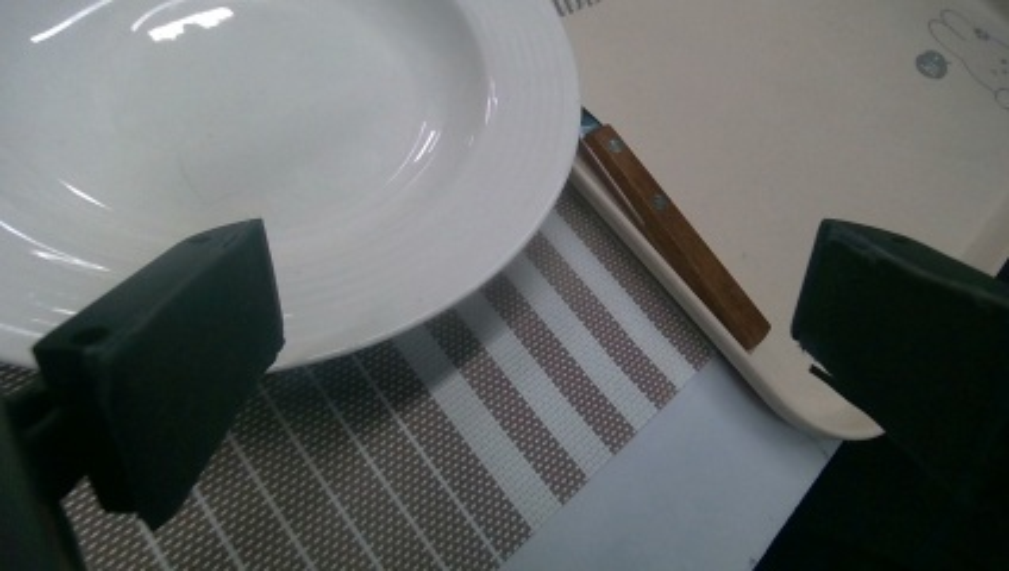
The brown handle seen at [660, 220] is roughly 0.5 in across.
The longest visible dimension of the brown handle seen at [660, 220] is 3.8 in.
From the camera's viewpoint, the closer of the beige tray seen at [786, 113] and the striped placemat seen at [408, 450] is the striped placemat.
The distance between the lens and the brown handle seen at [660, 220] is 7.4 in.
